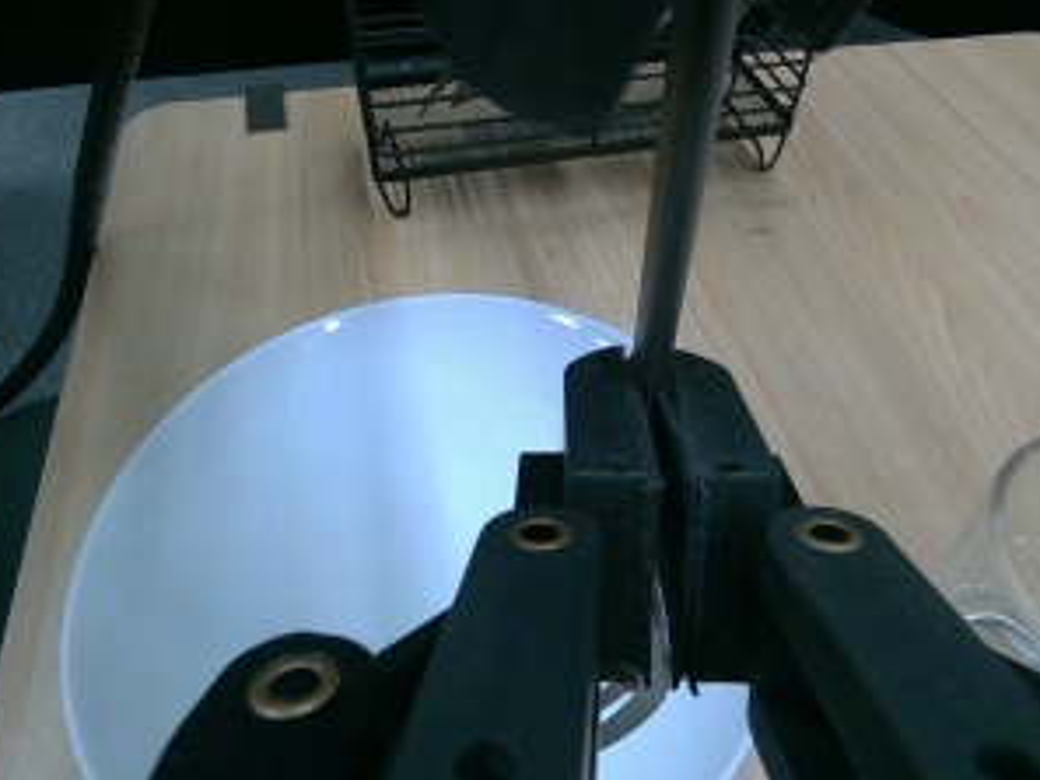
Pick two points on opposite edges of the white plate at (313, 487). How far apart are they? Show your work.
Physical size ≈ 19.1 cm
Edge pixels: (64, 639), (614, 333)
Apparent size = √((614 - 64)² + (639 - 333)²) = 629 px
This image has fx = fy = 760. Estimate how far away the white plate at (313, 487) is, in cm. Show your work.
Depth = focal length × physical size / apparent size = 760 × 19.1 / 629 = 23.1 cm
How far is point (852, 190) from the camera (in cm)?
39.1
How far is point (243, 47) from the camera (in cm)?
118.6
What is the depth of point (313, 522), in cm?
24.3
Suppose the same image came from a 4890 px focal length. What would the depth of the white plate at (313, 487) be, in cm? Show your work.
Depth = focal length × physical size / apparent size = 4890 × 19.1 / 629 = 148.5 cm
